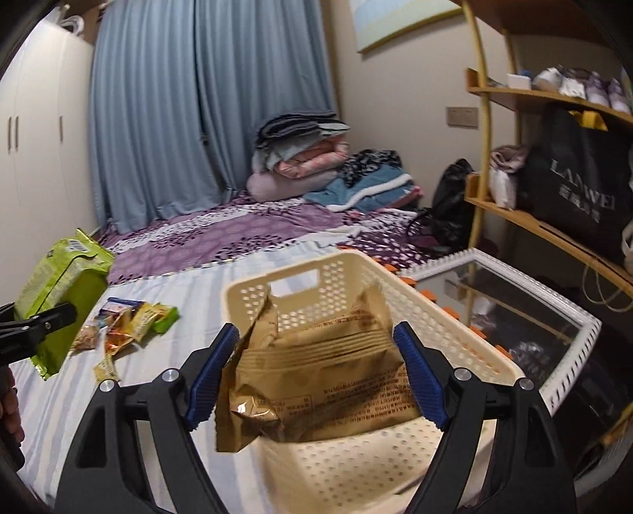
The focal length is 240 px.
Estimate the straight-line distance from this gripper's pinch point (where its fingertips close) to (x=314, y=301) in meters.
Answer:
0.214

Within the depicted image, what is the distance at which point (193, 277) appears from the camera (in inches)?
23.46

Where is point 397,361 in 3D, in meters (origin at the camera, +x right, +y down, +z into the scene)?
(0.037, 0.046, 0.100)

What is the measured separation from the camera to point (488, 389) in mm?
62

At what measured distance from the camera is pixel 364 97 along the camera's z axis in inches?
51.34

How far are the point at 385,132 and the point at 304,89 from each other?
77.4cm

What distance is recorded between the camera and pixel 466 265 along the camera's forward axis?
49.8 cm

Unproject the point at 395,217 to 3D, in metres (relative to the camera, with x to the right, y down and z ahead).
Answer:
(0.359, -0.196, 1.055)

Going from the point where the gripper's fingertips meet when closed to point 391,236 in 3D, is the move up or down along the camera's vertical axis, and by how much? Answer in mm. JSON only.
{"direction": "up", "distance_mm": 128}

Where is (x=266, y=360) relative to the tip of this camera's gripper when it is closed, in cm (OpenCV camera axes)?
(-2.2, 0.5, -3.6)

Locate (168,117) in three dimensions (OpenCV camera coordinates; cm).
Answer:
(-96.2, -93.3, 116.4)

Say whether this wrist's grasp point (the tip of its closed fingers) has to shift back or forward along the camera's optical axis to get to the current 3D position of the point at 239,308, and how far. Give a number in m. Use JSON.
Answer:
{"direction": "forward", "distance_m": 0.167}

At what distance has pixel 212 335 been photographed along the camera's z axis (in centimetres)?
35.7

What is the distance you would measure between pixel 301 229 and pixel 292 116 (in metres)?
0.714

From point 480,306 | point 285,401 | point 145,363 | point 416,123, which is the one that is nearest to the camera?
point 285,401

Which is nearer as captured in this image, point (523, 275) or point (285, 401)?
point (285, 401)

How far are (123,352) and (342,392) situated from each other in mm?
435

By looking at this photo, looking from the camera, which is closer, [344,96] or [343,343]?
[343,343]

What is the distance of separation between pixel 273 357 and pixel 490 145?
675mm

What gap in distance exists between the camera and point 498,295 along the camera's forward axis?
38.2cm

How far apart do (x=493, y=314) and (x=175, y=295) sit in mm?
670

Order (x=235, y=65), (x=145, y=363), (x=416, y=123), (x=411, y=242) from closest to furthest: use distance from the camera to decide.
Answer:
1. (x=145, y=363)
2. (x=411, y=242)
3. (x=416, y=123)
4. (x=235, y=65)

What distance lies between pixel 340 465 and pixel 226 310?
19.9 centimetres

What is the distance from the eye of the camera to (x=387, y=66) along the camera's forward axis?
1.005 meters

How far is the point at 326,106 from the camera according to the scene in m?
1.553

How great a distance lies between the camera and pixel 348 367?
95mm

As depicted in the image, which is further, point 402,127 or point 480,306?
point 402,127
